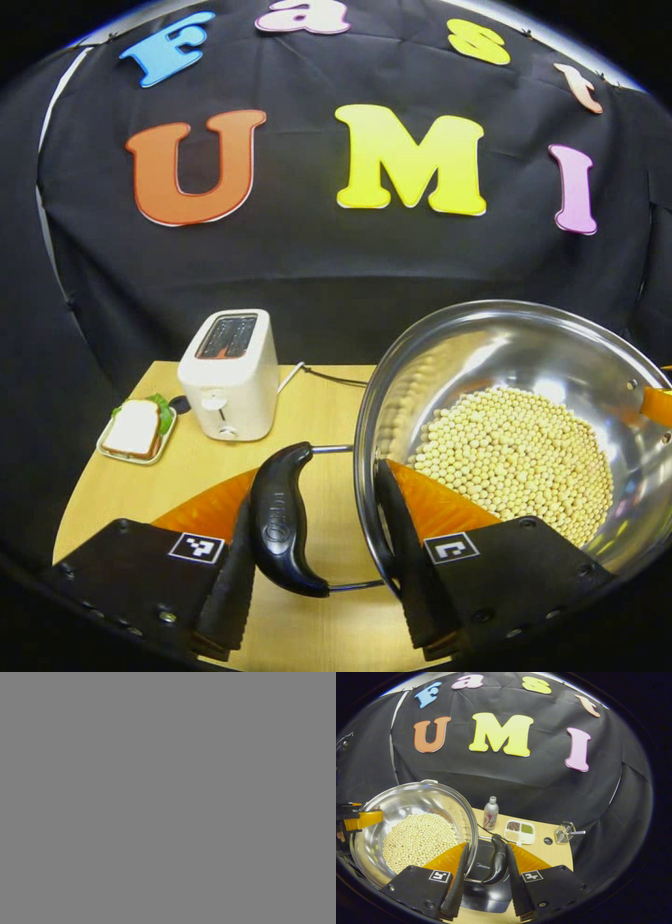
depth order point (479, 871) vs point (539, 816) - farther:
Point (539, 816)
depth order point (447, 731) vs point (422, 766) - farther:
Point (422, 766)
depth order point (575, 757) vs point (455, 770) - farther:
Point (455, 770)
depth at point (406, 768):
58.1 centimeters
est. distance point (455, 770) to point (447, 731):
32.0 centimeters
